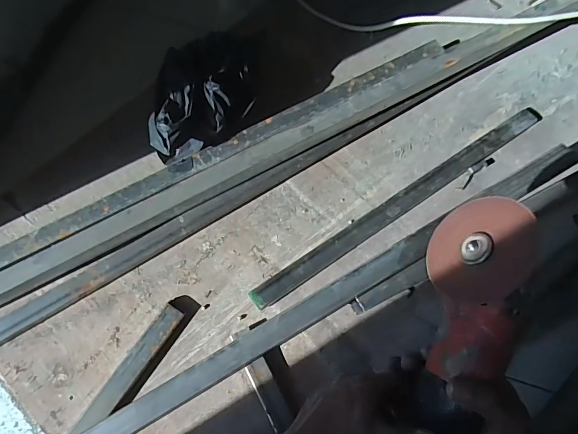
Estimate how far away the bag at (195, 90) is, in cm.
63.3
